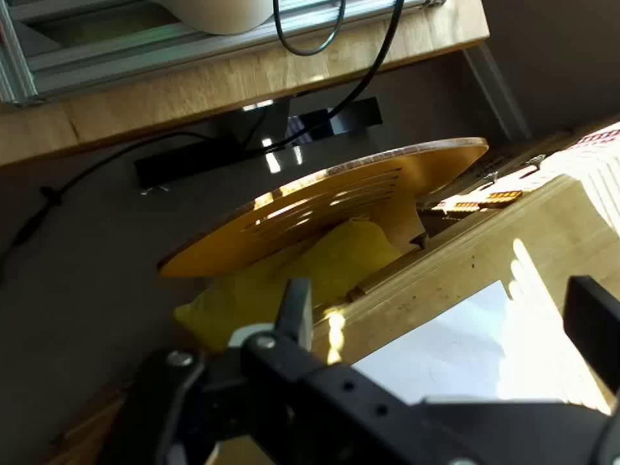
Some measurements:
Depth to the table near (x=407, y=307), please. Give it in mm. 578 mm.
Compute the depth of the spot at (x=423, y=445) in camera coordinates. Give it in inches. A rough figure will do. 3 in.
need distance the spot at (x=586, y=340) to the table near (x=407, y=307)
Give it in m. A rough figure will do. 0.44 m.
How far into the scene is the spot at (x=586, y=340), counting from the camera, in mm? 139 mm.
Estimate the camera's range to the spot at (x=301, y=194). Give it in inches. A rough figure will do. 21 in.
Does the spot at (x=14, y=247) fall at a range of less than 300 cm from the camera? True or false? True.
